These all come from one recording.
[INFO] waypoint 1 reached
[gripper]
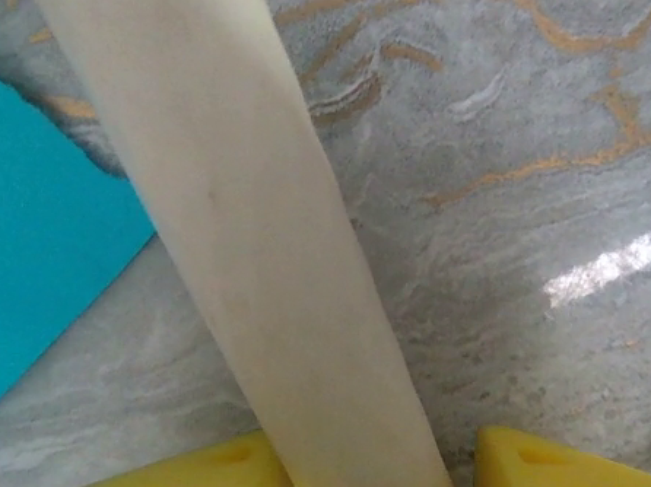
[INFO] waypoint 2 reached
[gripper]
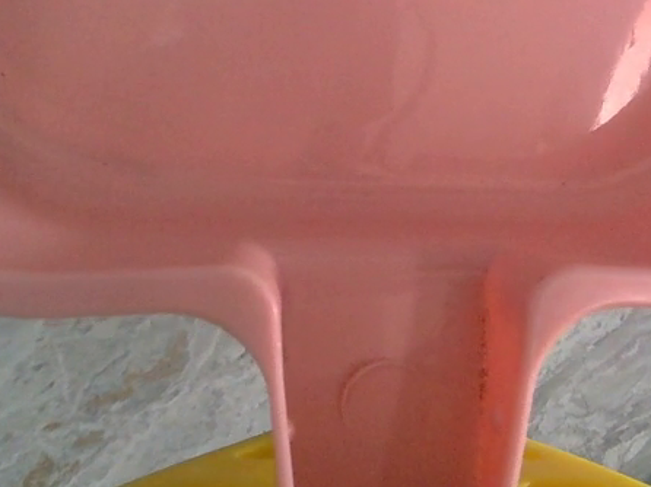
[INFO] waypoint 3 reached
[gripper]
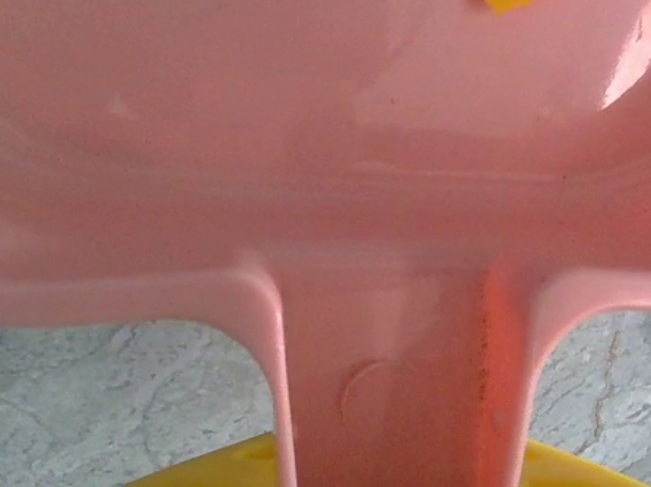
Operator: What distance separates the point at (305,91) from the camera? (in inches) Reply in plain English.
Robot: The estimated depth of the point at (305,91) from the camera is 3.4 inches.
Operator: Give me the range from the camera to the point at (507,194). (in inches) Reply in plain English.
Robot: The camera is separated from the point at (507,194) by 3.2 inches.
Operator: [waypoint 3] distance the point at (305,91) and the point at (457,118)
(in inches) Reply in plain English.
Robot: The 3D distance between the point at (305,91) and the point at (457,118) comes to 0.9 inches.
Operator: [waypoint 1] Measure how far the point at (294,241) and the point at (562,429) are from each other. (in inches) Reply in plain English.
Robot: A string stretched from the point at (294,241) to the point at (562,429) would measure 2.4 inches.
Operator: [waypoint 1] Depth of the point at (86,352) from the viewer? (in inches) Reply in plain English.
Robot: The z-distance from the camera to the point at (86,352) is 3.6 inches.
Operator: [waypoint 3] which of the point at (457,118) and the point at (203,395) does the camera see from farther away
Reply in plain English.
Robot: Ranking the point at (457,118) and the point at (203,395) by depth, the farther comes out as the point at (203,395).
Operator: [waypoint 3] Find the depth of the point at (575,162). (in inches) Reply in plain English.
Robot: The distance between the lens and the point at (575,162) is 3.4 inches.
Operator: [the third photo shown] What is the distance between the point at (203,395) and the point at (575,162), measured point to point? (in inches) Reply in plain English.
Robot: Straight-line distance, the point at (203,395) to the point at (575,162): 3.4 inches.
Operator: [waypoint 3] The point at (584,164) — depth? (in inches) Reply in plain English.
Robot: The point at (584,164) sits 3.4 inches from the camera.
